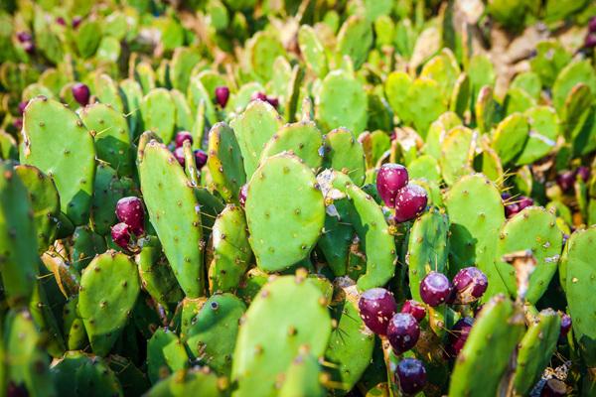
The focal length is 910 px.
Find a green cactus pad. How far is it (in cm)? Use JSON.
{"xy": [173, 214], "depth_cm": 72.8}
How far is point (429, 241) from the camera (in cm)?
73.0
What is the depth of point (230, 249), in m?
0.731
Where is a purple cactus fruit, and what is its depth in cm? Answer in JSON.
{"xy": [376, 309], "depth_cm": 65.5}
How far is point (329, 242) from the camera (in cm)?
75.9
